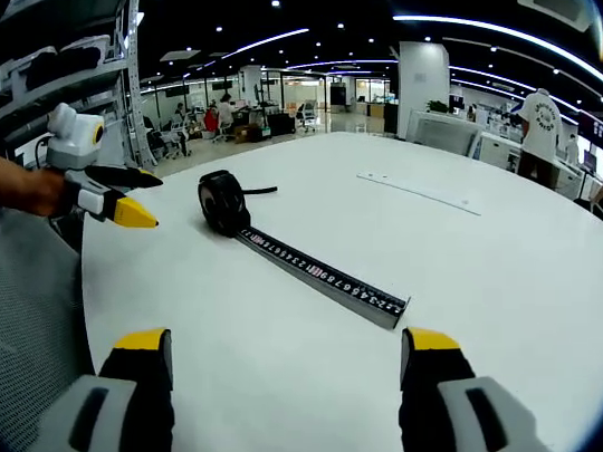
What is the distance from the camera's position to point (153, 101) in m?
4.555

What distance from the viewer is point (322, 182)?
49.5 centimetres

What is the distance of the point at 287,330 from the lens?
19.4 centimetres

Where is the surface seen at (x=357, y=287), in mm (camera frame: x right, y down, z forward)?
(55, 59, 220)

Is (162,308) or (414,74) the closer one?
(162,308)

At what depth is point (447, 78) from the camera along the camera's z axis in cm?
380.7

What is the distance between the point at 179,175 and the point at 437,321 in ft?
2.192

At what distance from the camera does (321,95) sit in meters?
5.313

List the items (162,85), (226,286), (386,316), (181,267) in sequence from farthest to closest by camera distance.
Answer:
(162,85) → (181,267) → (226,286) → (386,316)

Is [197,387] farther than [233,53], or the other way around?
[233,53]

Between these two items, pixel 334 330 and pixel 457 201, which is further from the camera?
pixel 457 201

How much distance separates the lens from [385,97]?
16.741 feet

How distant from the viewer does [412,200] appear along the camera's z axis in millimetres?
416

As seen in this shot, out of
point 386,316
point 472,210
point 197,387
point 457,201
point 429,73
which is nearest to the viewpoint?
point 197,387

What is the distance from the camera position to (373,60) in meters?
4.859

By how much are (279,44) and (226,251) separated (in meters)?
6.281

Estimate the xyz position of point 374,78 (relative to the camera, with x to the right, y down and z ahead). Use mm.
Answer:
(1927, -3758, 5027)

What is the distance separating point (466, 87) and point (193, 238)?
7317 mm

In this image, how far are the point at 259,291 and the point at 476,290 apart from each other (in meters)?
0.248

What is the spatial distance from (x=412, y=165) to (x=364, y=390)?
24.69 inches

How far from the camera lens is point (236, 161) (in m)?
0.673

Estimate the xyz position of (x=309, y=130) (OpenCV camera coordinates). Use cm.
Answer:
(20.4, -215.5, 502.2)

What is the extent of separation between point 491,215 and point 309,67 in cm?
638.0
